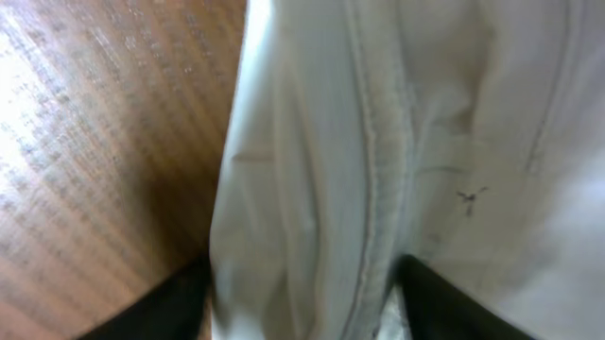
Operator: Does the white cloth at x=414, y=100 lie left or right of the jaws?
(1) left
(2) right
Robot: 2
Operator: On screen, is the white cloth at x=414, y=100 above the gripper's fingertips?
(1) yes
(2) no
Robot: 1
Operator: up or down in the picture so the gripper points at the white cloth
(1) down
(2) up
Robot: 2
